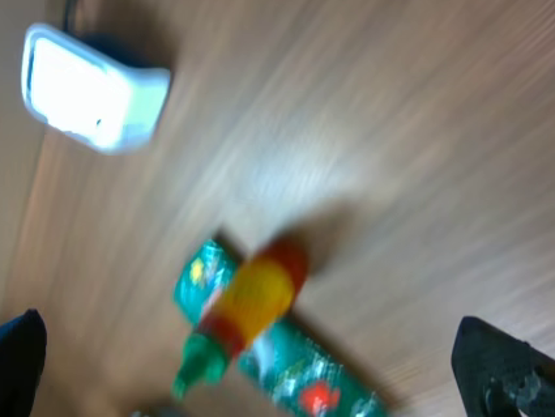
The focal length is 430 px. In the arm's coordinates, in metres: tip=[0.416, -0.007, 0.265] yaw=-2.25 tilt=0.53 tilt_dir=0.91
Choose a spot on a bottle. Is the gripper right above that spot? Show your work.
Bottle: pixel (255, 301)
Where the gripper would land: (441, 90)
Offset right in the picture ≈ -0.104 m
Offset up in the picture ≈ -0.177 m
Picture right, in the arm's axes = (cos(yaw), sin(yaw)) = (cos(-2.25), sin(-2.25)) = (-0.628, -0.778)
Picture up, in the arm's axes = (-sin(yaw), cos(yaw)) = (0.778, -0.628)
Move = offset right × picture right + offset up × picture up = -0.104 × (-0.628, -0.778) + (-0.177) × (0.778, -0.628) = (-0.072, 0.192) m
Goal = tip + move = (0.416, -0.007) + (-0.072, 0.192) = (0.344, 0.185) m
Length of the move = √((-0.072)² + 0.192²) = 0.205 m
Lined up (within 0.02 m)? 0.205 ≥ 0.02, so no
